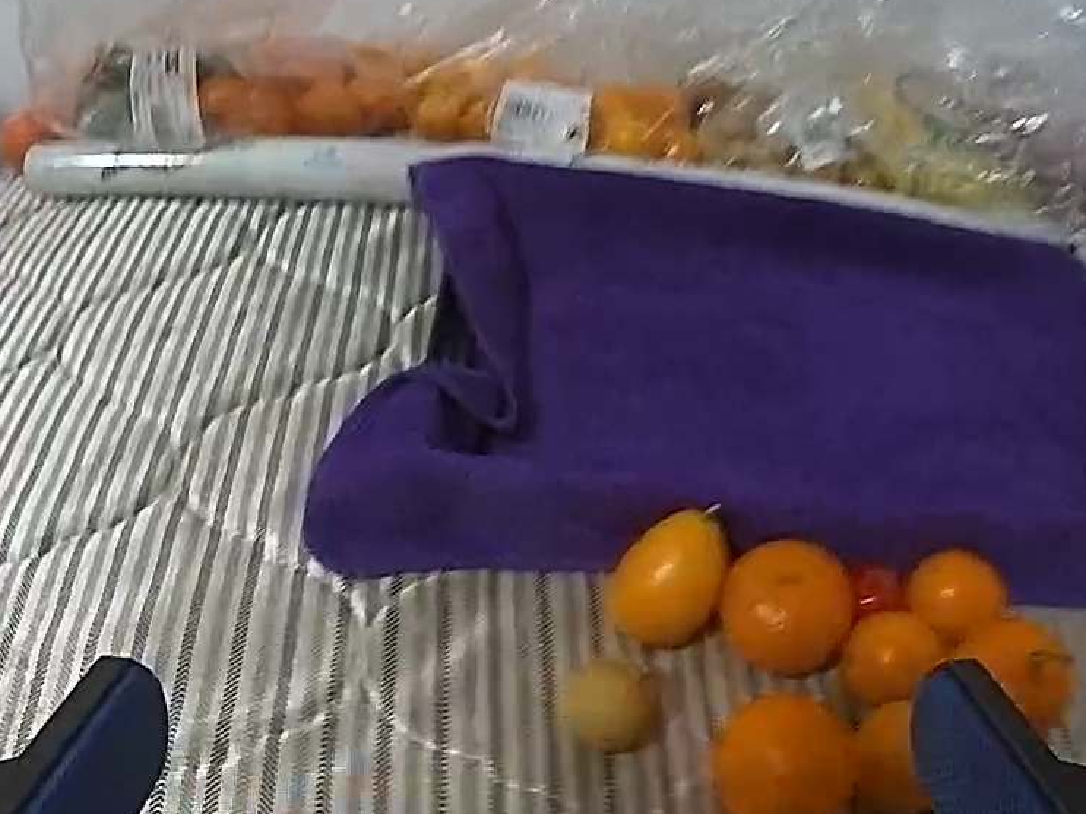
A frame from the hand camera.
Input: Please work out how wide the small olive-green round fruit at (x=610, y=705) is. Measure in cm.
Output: Somewhere near 2.8 centimeters.
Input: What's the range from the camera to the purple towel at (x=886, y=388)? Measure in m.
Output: 0.369 meters or so.
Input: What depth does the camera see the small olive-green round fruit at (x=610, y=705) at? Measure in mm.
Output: It's about 234 millimeters away.
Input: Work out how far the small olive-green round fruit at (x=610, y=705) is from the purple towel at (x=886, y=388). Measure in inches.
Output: Straight line: 8.2 inches.
